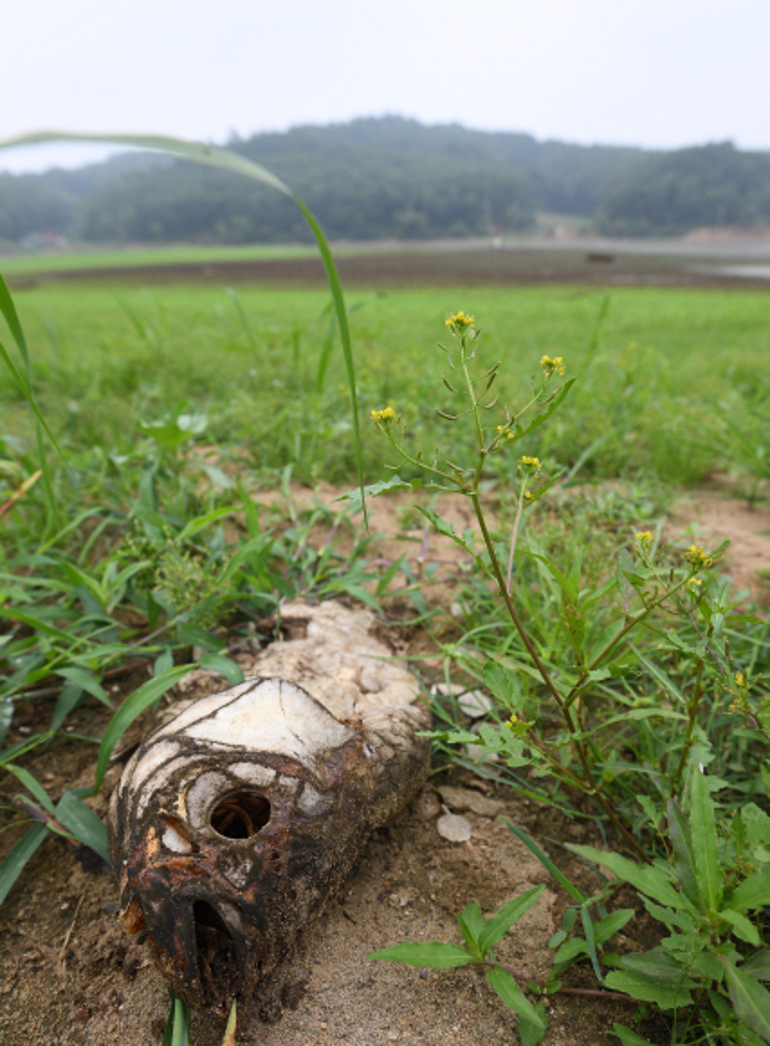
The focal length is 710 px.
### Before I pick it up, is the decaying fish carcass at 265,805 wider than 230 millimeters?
No

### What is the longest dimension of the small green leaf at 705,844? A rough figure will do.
Roughly 3 inches

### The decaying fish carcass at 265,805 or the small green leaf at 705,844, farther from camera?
The decaying fish carcass

